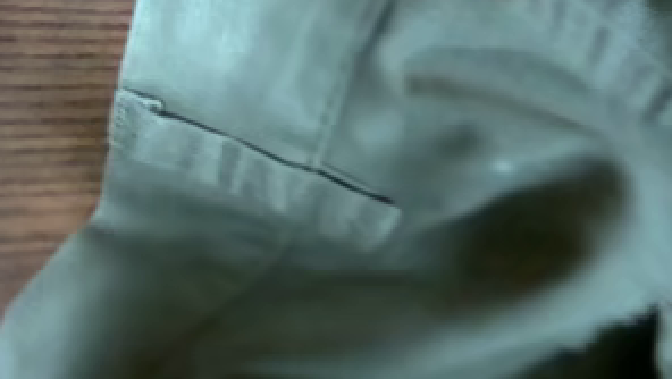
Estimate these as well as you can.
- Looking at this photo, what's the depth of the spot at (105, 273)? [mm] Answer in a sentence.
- The z-distance from the camera to the spot at (105, 273) is 139 mm.
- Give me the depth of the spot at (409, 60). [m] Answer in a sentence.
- The spot at (409, 60) is at a depth of 0.140 m.
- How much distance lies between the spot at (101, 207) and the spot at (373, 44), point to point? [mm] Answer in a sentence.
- The direct distance between the spot at (101, 207) and the spot at (373, 44) works out to 58 mm.
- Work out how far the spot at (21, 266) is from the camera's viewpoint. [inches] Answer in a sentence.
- The depth of the spot at (21, 266) is 5.6 in.
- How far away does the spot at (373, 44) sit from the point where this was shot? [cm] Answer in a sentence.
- Measured from the camera, the spot at (373, 44) is 13.6 cm away.
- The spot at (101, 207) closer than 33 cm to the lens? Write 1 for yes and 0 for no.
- 1
